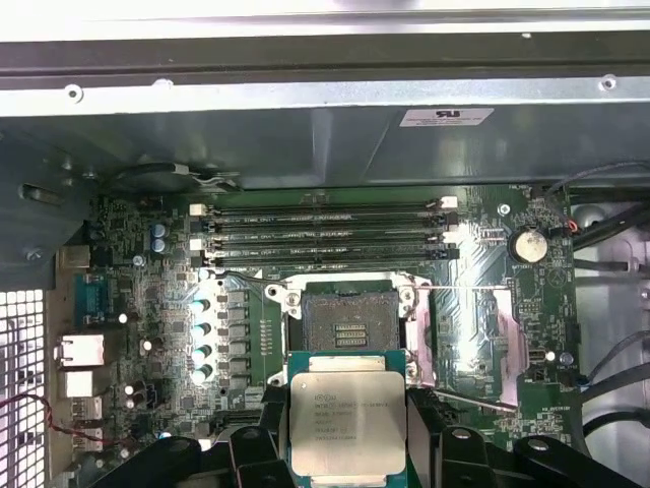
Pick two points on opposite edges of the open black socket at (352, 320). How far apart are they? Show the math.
Actual size ≈ 5.7 cm
Edge pixels: (303, 322), (397, 320)
Apparent size = sqrt((397 - 303)^2 + (322 - 320)^2) = 94 px
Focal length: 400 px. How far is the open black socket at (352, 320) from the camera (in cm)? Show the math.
Depth = focal length * actual size / apparent size = 400 * 5.7 / 94 = 24.3 cm
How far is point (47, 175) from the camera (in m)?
0.170
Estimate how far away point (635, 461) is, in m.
0.260
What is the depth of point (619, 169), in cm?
23.2
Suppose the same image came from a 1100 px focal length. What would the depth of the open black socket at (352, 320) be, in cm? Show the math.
Depth = focal length * actual size / apparent size = 1100 * 5.7 / 94 = 66.7 cm
